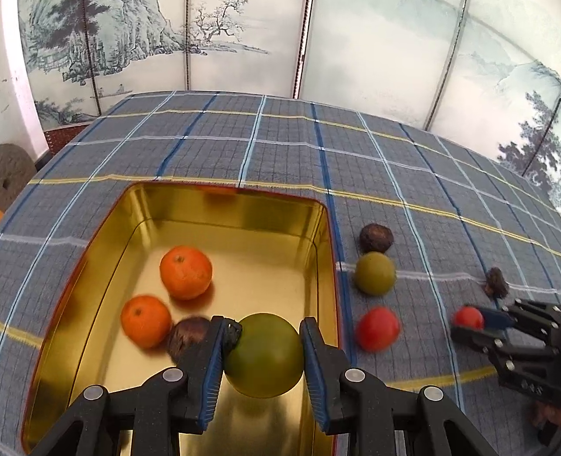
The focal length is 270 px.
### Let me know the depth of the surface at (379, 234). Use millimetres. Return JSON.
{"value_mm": 247}

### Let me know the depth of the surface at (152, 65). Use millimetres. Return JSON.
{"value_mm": 898}

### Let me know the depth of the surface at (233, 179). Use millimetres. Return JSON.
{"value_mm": 310}

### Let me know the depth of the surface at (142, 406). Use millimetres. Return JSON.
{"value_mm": 52}

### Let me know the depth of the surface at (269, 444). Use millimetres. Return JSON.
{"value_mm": 131}

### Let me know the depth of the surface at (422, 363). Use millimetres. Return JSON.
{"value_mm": 180}

